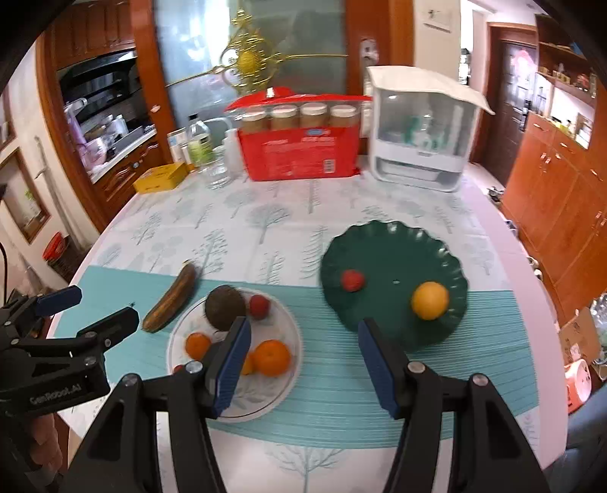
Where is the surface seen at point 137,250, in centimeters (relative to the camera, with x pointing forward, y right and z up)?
(43.9, -38.7, 2.5)

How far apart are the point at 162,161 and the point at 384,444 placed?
2.170 meters

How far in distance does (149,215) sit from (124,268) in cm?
19.0

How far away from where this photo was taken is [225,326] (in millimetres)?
278

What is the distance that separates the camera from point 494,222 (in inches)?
17.06

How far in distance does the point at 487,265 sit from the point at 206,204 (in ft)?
2.103

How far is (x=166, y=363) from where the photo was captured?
27.4 centimetres

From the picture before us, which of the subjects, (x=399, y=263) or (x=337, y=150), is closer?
(x=399, y=263)

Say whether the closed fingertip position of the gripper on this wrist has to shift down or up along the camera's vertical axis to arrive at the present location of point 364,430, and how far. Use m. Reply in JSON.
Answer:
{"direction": "down", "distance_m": 0.161}

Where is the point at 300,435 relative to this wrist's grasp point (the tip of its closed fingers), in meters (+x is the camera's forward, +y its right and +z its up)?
(0.084, -0.005, -0.166)

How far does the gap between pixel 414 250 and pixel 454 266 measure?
77 millimetres

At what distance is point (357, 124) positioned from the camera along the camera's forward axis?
459mm

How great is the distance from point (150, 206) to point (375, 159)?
632mm

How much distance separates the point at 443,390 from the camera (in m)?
0.063

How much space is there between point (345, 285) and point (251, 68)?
0.667m

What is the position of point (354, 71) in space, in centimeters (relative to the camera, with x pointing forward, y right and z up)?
(48.2, 14.2, 53.8)

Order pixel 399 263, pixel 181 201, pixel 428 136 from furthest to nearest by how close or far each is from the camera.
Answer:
pixel 181 201, pixel 428 136, pixel 399 263

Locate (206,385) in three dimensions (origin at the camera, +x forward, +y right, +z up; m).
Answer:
(0.066, -0.034, -0.043)

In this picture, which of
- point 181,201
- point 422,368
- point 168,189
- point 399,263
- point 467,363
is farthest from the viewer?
point 168,189

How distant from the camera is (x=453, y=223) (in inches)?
17.03

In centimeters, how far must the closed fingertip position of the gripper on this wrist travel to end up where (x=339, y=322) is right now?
19.5

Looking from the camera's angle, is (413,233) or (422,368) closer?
(422,368)

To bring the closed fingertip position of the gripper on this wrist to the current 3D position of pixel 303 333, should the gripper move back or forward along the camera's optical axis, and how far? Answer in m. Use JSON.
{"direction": "forward", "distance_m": 0.175}

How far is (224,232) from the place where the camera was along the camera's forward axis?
0.452 m

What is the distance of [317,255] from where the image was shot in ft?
1.300

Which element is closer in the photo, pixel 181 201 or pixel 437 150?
pixel 437 150

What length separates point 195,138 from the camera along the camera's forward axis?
58.1cm
